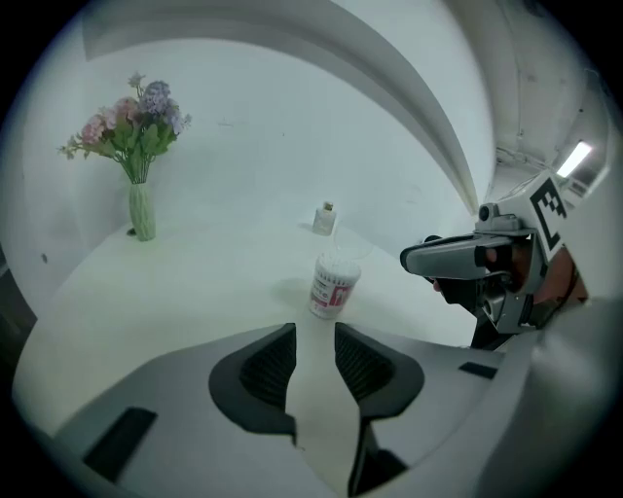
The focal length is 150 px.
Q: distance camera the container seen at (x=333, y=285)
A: 171 mm
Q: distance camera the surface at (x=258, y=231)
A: 407 mm
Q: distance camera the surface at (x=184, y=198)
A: 353 mm
